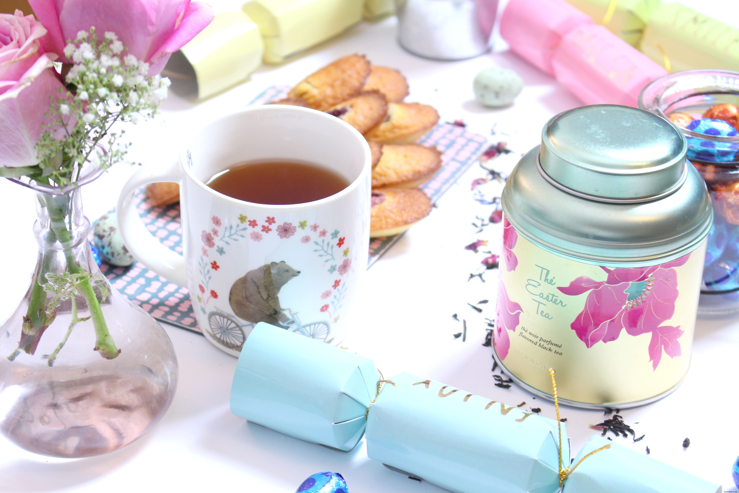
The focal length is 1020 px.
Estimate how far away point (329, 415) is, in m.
0.413
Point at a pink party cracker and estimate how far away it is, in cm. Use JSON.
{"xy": [602, 67], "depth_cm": 63.2}
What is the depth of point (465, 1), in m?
0.693
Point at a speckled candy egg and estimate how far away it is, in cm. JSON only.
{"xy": [111, 242], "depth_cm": 50.0}
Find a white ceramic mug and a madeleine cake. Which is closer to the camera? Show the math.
White ceramic mug: pixel (263, 236), depth: about 42.2 cm
Madeleine cake: pixel (333, 83), depth: about 63.0 cm
Comparison: 42.2 < 63.0
Closer to the camera: white ceramic mug
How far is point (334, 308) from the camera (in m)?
0.453
